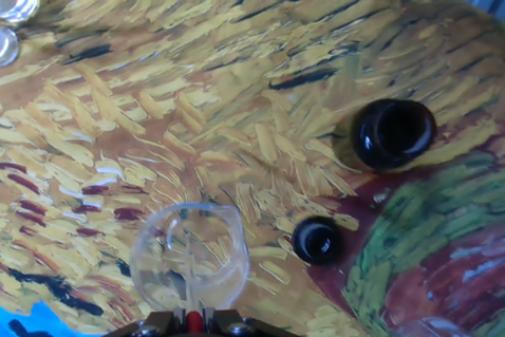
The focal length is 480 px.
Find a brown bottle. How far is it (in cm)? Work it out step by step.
Pixel: (385, 135)
Endpoints: (369, 104), (400, 166)
Span in the image = sqrt((400 - 369)^2 + (166 - 104)^2) = 69 px
True span ≈ 5.3 cm
Depth = focal length * true span / span in the image = 480 * 5.3 / 69 = 36.9 cm
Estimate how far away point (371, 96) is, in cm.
43.7
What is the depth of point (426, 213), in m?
0.438
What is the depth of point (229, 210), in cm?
44.5
